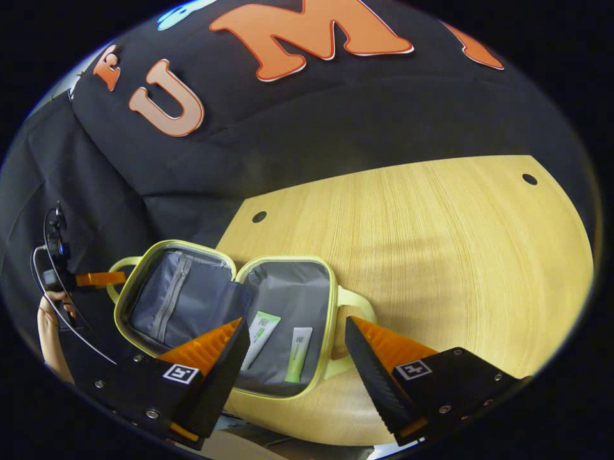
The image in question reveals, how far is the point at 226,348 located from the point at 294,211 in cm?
55.0

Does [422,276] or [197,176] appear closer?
[422,276]

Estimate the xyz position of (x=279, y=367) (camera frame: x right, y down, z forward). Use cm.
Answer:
(-4.3, 27.1, 28.3)

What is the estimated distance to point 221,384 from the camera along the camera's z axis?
0.070 metres

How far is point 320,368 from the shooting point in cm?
21.4

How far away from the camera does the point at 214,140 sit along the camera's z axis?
0.528 m

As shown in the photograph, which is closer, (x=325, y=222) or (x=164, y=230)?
(x=325, y=222)

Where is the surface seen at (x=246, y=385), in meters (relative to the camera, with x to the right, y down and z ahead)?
(-0.100, 0.315, 0.255)

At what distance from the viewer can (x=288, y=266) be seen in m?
0.403

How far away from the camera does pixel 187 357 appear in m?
0.078

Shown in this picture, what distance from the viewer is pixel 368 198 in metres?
0.533

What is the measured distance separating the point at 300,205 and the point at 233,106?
1.283 feet

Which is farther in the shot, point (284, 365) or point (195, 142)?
point (195, 142)

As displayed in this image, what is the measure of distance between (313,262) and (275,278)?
119 millimetres

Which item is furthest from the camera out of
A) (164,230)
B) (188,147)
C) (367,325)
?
(164,230)

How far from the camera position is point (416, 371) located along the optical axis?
2.45 inches

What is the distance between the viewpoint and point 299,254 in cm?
49.4

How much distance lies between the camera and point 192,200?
729 mm

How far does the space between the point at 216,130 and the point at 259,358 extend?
65.6 centimetres

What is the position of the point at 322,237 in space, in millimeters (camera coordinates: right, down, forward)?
(38, 22, 500)

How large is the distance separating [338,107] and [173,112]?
1.539 ft

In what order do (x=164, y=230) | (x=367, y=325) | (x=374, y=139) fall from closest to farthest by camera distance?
(x=367, y=325) < (x=374, y=139) < (x=164, y=230)

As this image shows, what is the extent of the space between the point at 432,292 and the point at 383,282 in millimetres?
96
